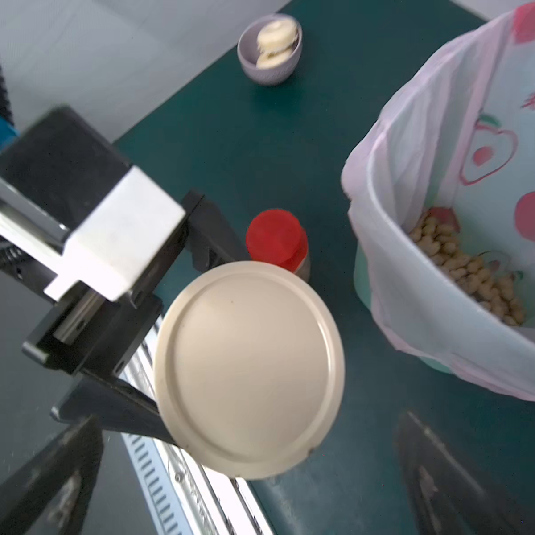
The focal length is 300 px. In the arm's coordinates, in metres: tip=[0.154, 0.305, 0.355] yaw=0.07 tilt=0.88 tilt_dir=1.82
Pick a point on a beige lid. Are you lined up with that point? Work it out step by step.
Beige lid: at (248, 367)
Spot straight below the gripper: (257, 426)
Offset right in the image ~ -0.003 m
Offset up in the image ~ 0.019 m
Image right, in the arm's axes = (cos(yaw), sin(yaw)) = (cos(0.07), sin(0.07)) = (0.998, 0.070)
Image up, in the arm's axes = (-sin(yaw), cos(yaw)) = (-0.070, 0.998)
Move = offset right * image right + offset up * image up = -0.003 * (0.998, 0.070) + 0.019 * (-0.070, 0.998) = (-0.004, 0.019) m
Goal = tip + move = (0.154, 0.305) + (-0.004, 0.019) = (0.150, 0.324) m
Distance to move = sqrt((-0.004)**2 + 0.019**2) = 0.019 m
Lined up (within 0.02 m)? 0.019 < 0.02, so yes
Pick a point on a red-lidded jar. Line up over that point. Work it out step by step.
Red-lidded jar: at (276, 240)
Spot straight below the gripper: (257, 426)
Offset right in the image ~ -0.010 m (measured parallel to the ground, though from here the point appears right of the landing spot)
Offset up in the image ~ 0.163 m
Image right, in the arm's axes = (cos(yaw), sin(yaw)) = (cos(0.07), sin(0.07)) = (0.998, 0.070)
Image up, in the arm's axes = (-sin(yaw), cos(yaw)) = (-0.070, 0.998)
Move = offset right * image right + offset up * image up = -0.010 * (0.998, 0.070) + 0.163 * (-0.070, 0.998) = (-0.021, 0.162) m
Goal = tip + move = (0.154, 0.305) + (-0.021, 0.162) = (0.133, 0.467) m
Distance to move = sqrt((-0.021)**2 + 0.162**2) = 0.163 m
Lined up before moving (within 0.02 m)? 0.163 >= 0.02, so no
